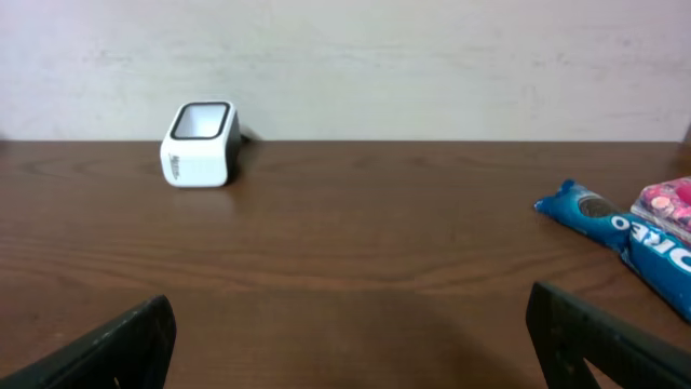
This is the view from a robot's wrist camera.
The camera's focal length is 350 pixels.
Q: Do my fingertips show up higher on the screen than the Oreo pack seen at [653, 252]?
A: no
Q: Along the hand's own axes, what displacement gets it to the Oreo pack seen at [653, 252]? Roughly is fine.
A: right: 11 in, down: 4 in, forward: 8 in
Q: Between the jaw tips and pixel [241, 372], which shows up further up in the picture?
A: the jaw tips
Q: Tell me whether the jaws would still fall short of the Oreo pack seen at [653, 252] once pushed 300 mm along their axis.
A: no
